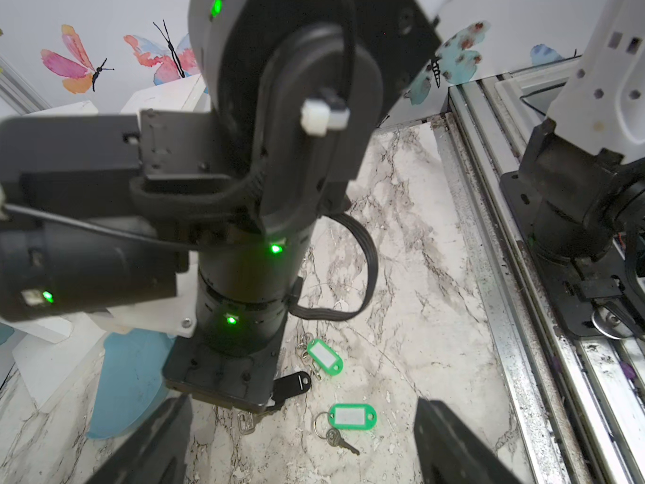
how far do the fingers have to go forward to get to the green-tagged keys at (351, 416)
14.3 cm.
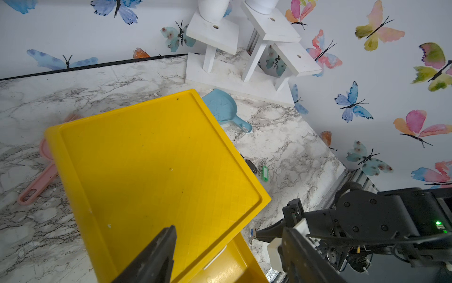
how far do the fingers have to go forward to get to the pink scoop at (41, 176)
19.3 cm.
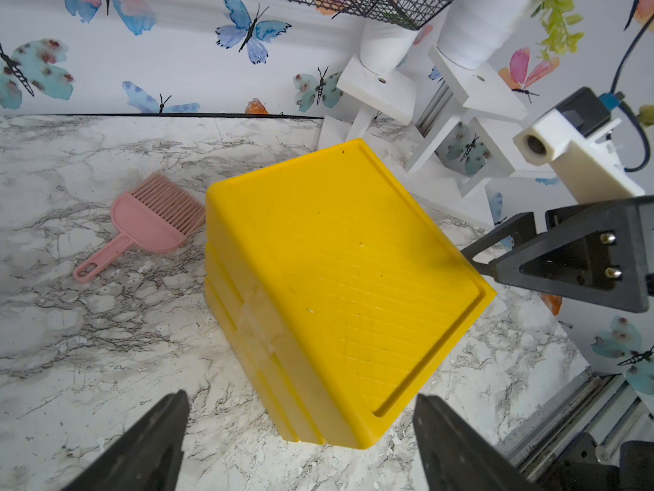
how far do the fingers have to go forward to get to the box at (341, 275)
12.0 cm.
